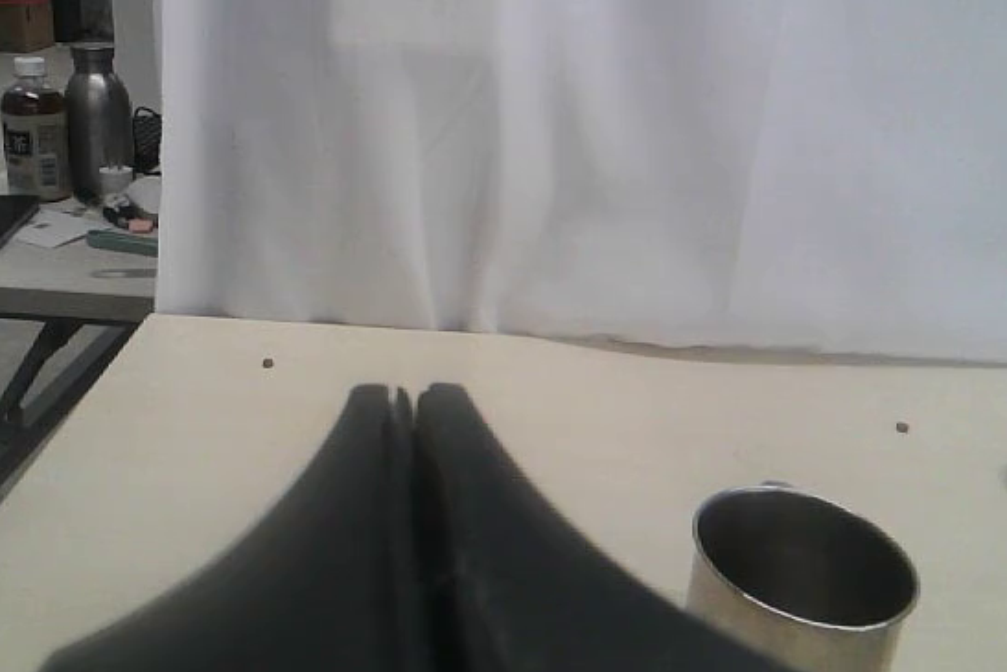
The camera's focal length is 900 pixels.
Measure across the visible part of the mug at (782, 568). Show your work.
Real size ~ 9.3 cm
Opposite edges: (702, 504), (891, 654)
Size in pixels = sqrt((891 - 702)**2 + (654 - 504)**2) = 241 px
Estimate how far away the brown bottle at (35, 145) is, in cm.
101.1
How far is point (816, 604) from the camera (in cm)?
39.4
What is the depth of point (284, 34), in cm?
63.8
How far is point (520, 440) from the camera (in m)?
0.572
